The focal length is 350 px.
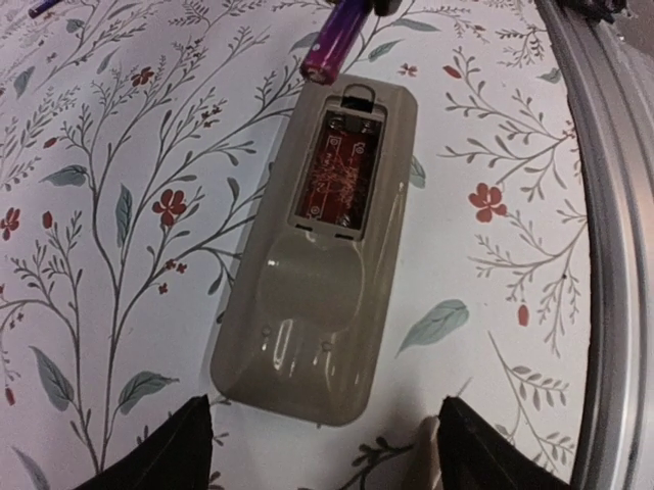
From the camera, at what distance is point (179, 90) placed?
0.505 ft

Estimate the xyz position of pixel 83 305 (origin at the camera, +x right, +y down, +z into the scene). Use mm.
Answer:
(-96, 26, 115)

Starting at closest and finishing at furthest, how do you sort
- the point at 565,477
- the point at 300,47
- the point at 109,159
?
the point at 565,477, the point at 109,159, the point at 300,47

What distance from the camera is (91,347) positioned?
10.9cm

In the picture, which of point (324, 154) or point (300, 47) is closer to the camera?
point (324, 154)

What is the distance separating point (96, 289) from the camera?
118mm

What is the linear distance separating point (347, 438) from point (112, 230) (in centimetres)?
12.1

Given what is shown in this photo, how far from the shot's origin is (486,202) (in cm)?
13.6

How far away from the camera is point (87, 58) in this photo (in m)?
0.167

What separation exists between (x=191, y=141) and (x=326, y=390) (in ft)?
0.381

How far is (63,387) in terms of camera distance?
10.2cm

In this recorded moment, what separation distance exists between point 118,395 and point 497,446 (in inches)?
4.82

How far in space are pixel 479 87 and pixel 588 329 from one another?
132mm

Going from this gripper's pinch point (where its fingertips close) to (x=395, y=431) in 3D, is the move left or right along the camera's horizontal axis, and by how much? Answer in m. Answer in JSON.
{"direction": "right", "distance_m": 0.024}

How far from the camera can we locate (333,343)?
9.4 cm

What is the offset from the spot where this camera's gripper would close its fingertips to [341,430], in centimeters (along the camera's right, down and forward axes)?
(0.5, 1.1, 1.1)

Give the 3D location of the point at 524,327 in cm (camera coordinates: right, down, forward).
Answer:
(7.8, 3.4, 11.8)

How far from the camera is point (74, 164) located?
138 mm

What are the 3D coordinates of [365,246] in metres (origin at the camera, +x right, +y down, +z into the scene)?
(0.012, 0.002, 0.104)

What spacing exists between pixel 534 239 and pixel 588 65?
172mm

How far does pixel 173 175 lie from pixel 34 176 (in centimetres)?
8.7

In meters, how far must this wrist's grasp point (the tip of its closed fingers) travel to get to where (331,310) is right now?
0.032

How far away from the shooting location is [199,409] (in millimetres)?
84

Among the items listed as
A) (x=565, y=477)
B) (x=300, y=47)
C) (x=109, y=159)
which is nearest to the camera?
(x=565, y=477)

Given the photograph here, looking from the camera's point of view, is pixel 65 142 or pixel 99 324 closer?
pixel 99 324

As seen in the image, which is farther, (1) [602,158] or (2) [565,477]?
(1) [602,158]

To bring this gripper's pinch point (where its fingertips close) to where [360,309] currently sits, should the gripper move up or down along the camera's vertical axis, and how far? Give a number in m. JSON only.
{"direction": "up", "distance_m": 0.032}
